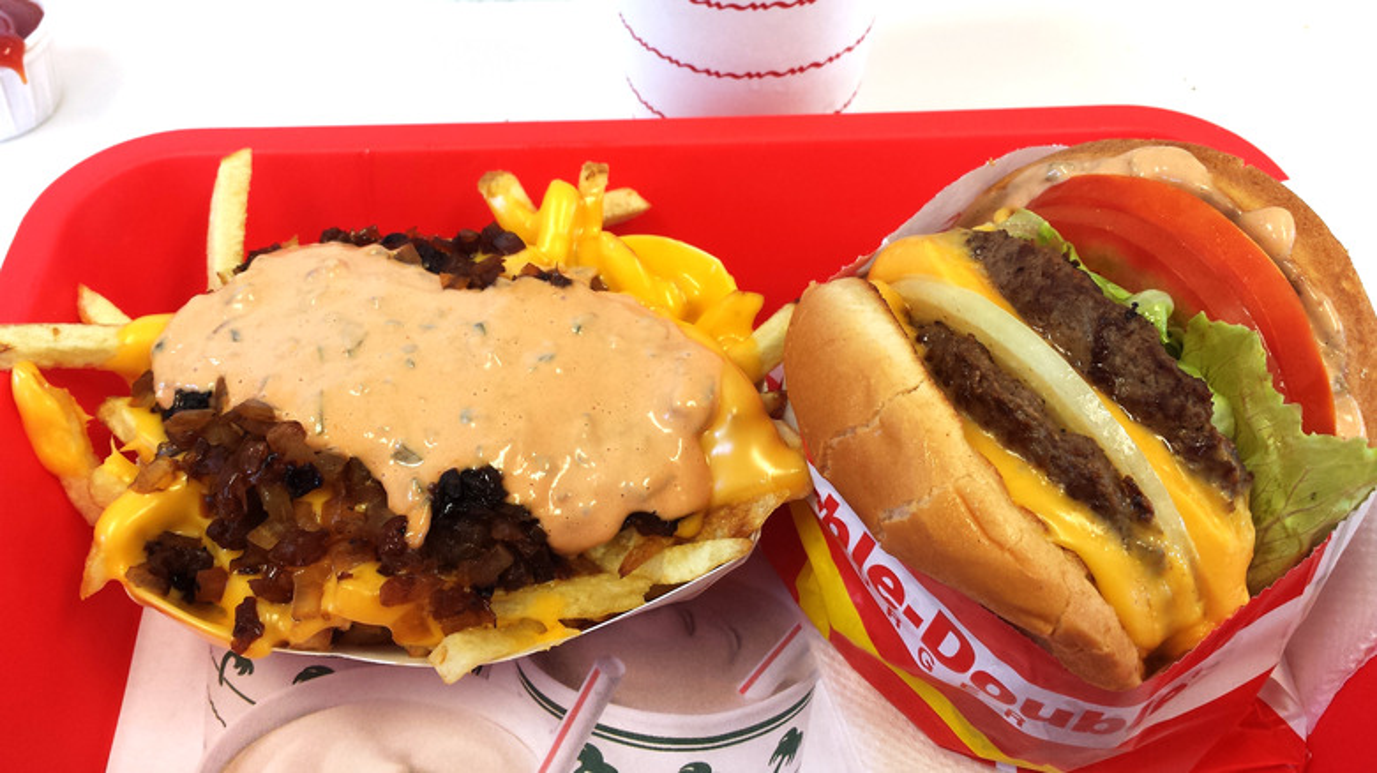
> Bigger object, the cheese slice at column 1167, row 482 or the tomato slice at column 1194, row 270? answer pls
the cheese slice
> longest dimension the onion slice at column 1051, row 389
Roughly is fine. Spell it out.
eighty-four millimetres
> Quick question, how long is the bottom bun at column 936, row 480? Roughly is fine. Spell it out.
one hundred three millimetres
